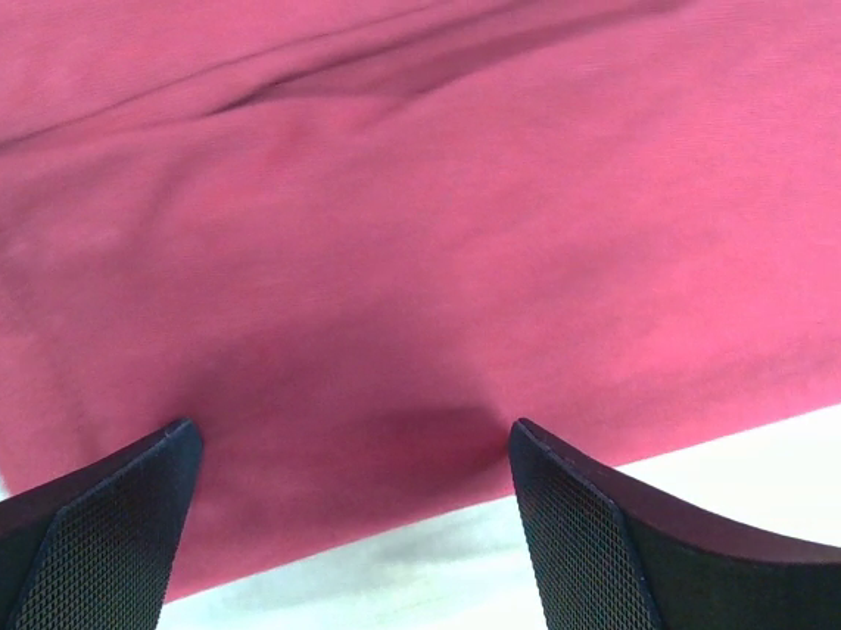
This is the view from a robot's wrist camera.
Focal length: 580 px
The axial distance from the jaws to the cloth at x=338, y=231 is 3.2 centimetres.
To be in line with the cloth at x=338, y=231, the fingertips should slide 0.2 centimetres left.
